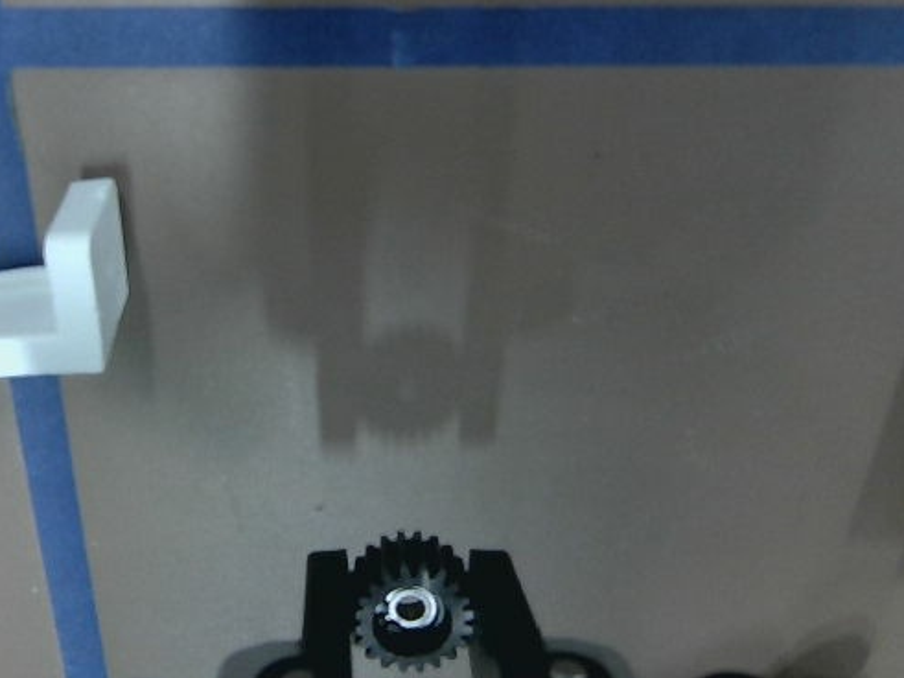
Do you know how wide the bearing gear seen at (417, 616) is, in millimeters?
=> 17 mm
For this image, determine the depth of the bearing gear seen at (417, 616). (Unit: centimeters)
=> 13.7 cm
